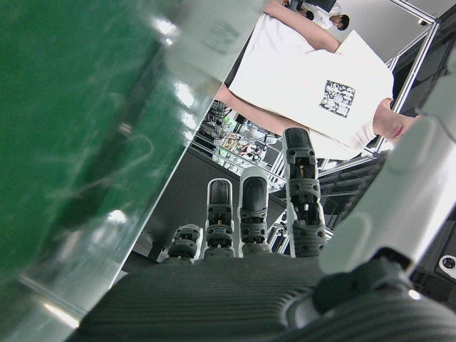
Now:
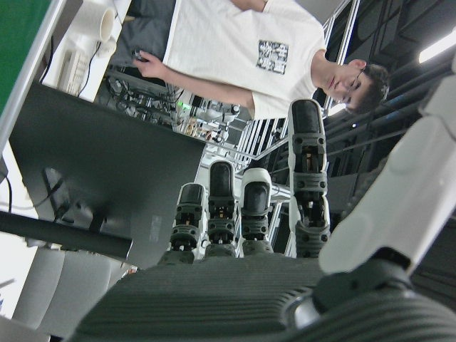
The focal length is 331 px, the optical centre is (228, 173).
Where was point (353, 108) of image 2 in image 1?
hidden
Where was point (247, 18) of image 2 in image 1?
[318, 57]
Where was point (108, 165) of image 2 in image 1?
[182, 203]
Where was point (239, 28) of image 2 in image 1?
[309, 66]
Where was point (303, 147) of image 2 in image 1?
moved
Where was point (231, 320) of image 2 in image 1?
on the gripper
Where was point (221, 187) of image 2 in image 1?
moved
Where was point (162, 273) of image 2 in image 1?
on the gripper
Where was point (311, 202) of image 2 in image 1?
moved
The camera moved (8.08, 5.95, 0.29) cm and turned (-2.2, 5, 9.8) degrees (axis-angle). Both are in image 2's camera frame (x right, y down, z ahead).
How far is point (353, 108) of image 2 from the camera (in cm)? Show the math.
In image 1: hidden, so can't triangulate
Depth ≈ 133.2 cm
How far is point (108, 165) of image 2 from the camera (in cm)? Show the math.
In image 1: (182, 203)
Lens distortion: small
With the camera's turn undone = (182, 203) rotated by (2.2, -5, -9.8) degrees = (157, 201)
Parallax in x = 157 − 108 = 49 px
Pixels from centre = 157 − 228 = -71 px
Depth = (focal length × move right − pixels from centre × move ahead) ÷ parallax = (331 × 8.08 − (-71) × 0.29) ÷ 49 = (2674.48 − (-20.59)) ÷ 49 = 2695.07 ÷ 49 = 55.0 cm
